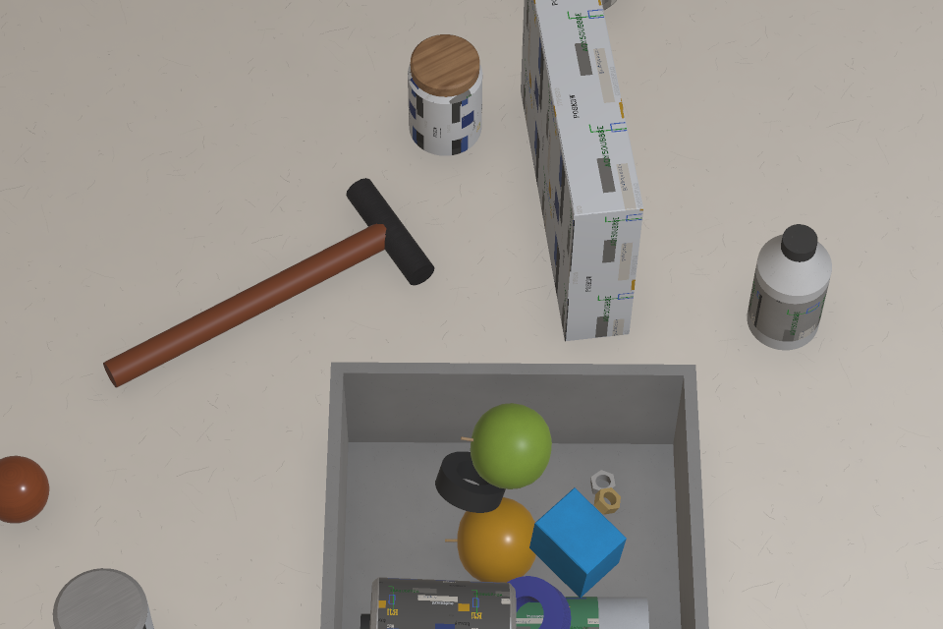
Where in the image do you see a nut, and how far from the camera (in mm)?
[610,497], 2100 mm

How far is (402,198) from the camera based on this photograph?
2.278 meters

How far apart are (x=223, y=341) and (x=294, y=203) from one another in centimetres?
15.8

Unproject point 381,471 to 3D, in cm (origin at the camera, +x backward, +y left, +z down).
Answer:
(-212.6, 7.7, 13.4)

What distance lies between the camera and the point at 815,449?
2143 millimetres

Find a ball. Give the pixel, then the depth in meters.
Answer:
(22, 489), 2.059 meters

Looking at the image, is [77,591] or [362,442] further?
[362,442]

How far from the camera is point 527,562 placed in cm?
203.2

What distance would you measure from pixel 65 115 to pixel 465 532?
0.599 metres

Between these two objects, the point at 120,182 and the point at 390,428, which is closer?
the point at 390,428

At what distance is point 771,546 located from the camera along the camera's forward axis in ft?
6.868

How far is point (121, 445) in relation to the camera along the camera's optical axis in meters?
2.141

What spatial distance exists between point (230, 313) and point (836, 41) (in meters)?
0.646

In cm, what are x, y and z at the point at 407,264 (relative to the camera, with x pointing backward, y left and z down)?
(-221.2, 5.7, -4.4)

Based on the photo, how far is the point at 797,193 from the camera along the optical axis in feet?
7.493

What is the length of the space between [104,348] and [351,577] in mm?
315

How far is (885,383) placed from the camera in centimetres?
217.8

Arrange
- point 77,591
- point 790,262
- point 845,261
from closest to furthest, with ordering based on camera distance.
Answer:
point 77,591, point 790,262, point 845,261

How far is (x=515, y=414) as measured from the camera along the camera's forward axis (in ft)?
6.528
